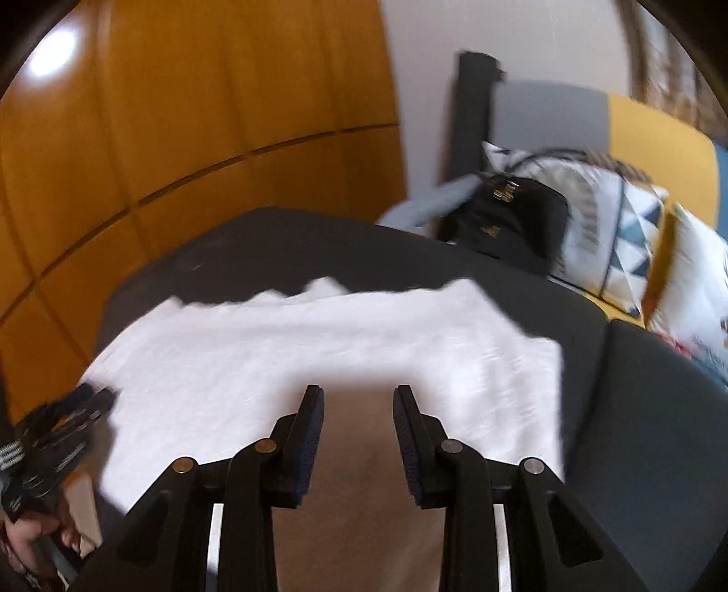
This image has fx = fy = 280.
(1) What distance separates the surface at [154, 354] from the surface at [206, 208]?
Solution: 58.6 centimetres or so.
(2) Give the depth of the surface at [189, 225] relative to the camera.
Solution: It's about 64.1 centimetres away.
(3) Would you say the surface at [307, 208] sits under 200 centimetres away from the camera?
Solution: yes
